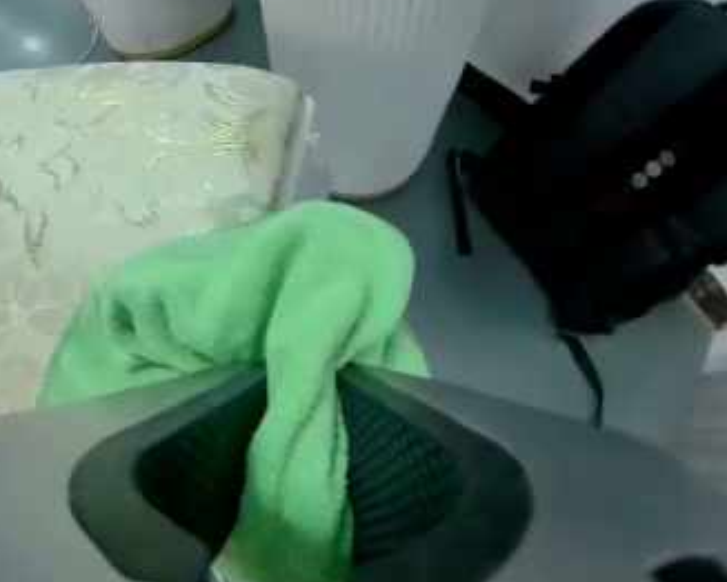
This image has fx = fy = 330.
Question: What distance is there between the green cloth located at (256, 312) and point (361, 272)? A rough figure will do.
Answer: 4 cm

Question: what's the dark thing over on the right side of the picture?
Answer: it's a black backpack with straps hanging off it.

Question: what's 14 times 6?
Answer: 84

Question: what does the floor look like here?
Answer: it's a plain, smooth grey floor.

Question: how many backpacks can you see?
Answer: there's just one backpack.

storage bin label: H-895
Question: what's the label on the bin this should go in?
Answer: H-895

